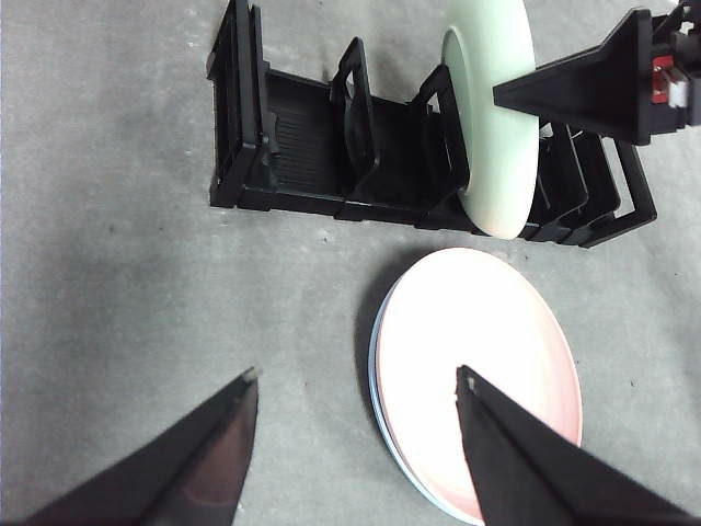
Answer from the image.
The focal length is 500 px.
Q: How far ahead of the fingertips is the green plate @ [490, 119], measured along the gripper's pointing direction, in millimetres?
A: ~214 mm
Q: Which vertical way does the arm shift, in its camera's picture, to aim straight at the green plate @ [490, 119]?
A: Up
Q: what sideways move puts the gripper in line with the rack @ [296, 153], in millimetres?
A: Left 50 mm
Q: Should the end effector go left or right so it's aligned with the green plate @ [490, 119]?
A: Right
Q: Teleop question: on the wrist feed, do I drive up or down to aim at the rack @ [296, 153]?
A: Up
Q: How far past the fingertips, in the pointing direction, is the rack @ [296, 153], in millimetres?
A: ~290 mm
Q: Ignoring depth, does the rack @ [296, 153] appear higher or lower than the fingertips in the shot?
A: Higher
